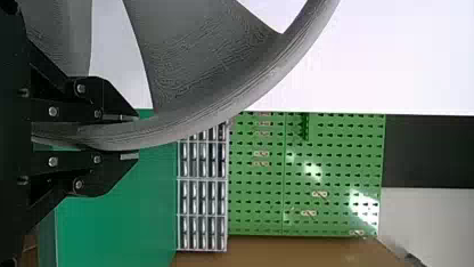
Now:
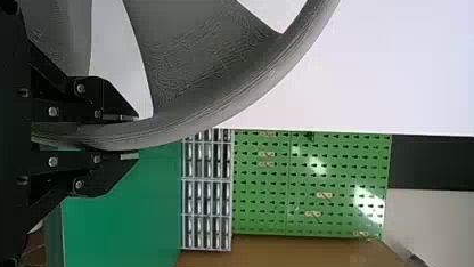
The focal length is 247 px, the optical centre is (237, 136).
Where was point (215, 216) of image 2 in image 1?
[211, 216]
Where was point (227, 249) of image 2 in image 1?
[223, 249]
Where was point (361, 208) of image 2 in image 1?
[356, 207]
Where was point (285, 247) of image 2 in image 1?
[281, 247]
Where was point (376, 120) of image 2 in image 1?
[366, 100]
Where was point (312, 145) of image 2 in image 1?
[306, 144]
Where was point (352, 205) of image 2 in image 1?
[347, 204]
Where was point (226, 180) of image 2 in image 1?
[221, 180]
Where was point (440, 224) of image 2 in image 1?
[434, 222]
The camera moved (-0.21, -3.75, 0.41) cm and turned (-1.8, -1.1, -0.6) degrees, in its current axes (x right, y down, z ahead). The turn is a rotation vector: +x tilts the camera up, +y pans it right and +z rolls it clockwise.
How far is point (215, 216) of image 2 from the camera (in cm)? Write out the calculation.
Same point in image 1: (211, 216)
Lens distortion: small
With the camera's turn undone = (211, 216) rotated by (1.8, 1.1, 0.6) degrees = (215, 207)
Shift in y = 207 - 216 = -9 px, too small to triangulate
Depth ≈ 109.8 cm
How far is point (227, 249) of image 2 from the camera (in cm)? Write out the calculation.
Same point in image 1: (223, 249)
Lens distortion: small
With the camera's turn undone = (223, 249) rotated by (1.8, 1.1, 0.6) degrees = (227, 240)
Shift in y = 240 - 249 = -9 px, too small to triangulate
Depth ≈ 111.0 cm
